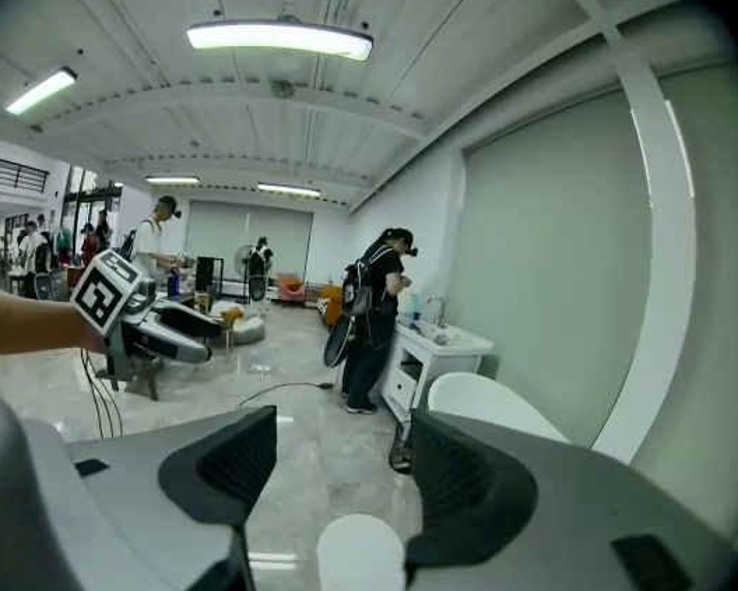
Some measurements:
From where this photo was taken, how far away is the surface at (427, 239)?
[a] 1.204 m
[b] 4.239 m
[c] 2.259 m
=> c
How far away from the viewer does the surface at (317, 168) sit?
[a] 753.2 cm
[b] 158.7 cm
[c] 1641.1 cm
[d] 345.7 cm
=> d
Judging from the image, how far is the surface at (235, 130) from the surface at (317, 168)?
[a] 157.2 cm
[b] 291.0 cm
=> a
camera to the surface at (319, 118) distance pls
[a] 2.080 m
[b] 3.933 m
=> a
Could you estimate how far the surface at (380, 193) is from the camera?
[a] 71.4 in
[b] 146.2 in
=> b
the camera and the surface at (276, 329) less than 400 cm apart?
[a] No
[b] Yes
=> b
